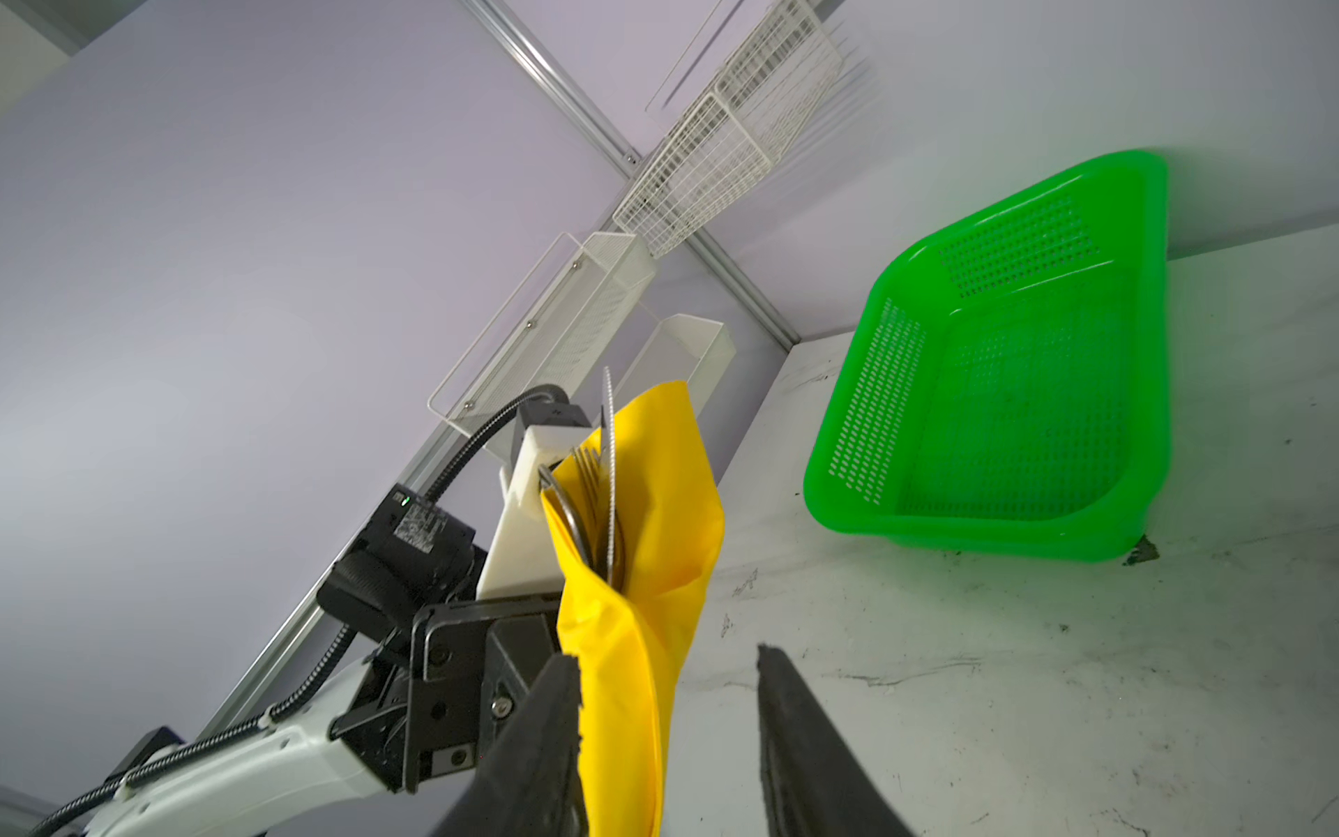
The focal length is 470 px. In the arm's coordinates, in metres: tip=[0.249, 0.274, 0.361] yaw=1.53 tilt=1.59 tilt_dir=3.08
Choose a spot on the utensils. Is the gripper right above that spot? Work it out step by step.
Utensils: pixel (605, 478)
Where the gripper would land: below the image
Error right in the image ≈ -0.012 m
Error up in the image ≈ 0.067 m
Image right, in the arm's axes = (cos(yaw), sin(yaw)) = (cos(1.53), sin(1.53)) = (0.041, 0.999)
Image up, in the arm's axes = (-sin(yaw), cos(yaw)) = (-0.999, 0.041)
Move = error right × image right + error up × image up = -0.012 × (0.041, 0.999) + 0.067 × (-0.999, 0.041) = (-0.067, -0.009) m
New position = tip + move = (0.249, 0.274) + (-0.067, -0.009) = (0.182, 0.265) m
Distance to move = √((-0.067)² + (-0.009)²) = 0.068 m
Lined up (within 0.02 m)? 0.068 ≥ 0.02, so no
